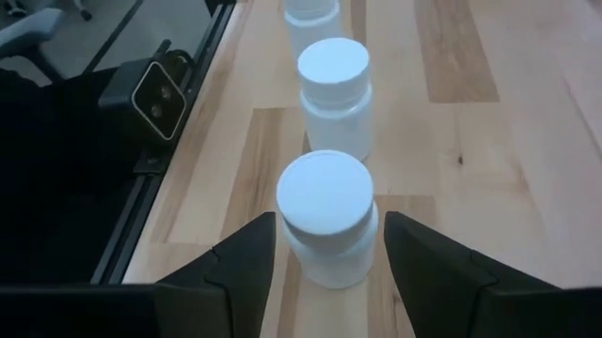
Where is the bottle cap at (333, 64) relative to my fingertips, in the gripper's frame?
0.5 cm to the right, then 5.2 cm up, then 6.0 cm forward
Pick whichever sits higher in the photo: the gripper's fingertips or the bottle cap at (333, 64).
the bottle cap at (333, 64)
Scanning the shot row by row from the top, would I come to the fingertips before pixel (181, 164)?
no
